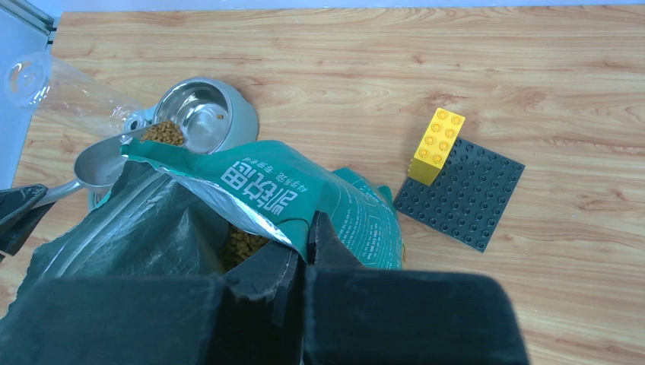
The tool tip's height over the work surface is 32.1cm.
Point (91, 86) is 14.7cm above the work surface.
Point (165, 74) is 0.0cm above the work surface.
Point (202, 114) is 1.7cm above the work surface.
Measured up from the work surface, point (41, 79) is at 21.6cm.
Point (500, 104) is 0.0cm above the work surface.
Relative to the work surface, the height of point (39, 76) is 21.7cm.
